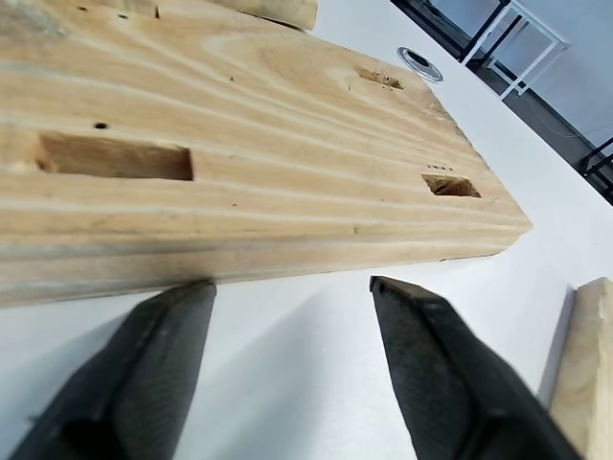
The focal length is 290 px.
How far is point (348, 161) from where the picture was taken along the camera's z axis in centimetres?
12.7

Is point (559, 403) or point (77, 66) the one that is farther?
point (559, 403)

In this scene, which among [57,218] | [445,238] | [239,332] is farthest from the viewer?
[445,238]

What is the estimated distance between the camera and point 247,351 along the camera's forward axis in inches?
4.02

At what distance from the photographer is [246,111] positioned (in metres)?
0.112

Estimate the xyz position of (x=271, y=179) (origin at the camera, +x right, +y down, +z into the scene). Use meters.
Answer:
(-0.011, -0.024, 0.099)

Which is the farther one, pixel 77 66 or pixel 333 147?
pixel 333 147

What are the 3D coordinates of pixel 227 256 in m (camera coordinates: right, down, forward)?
(-0.024, 0.001, 0.091)

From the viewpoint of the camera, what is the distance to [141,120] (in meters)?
0.087

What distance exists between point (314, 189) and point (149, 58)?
7.4cm

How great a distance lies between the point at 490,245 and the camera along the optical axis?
182mm

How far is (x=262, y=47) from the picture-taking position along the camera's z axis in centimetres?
14.7

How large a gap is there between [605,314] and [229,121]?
0.239 metres

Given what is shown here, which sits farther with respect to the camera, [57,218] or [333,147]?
[333,147]

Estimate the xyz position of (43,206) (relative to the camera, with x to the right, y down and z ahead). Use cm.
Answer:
(-5.9, -1.0, 6.6)

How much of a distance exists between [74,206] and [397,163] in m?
0.131

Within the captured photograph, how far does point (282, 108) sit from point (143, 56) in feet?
0.173

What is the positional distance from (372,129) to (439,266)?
0.292 feet

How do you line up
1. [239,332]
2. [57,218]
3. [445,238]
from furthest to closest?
[445,238], [239,332], [57,218]

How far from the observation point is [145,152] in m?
0.086

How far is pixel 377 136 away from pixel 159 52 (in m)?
0.103

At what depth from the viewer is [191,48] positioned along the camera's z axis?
0.118 metres

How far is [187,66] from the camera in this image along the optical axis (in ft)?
0.361
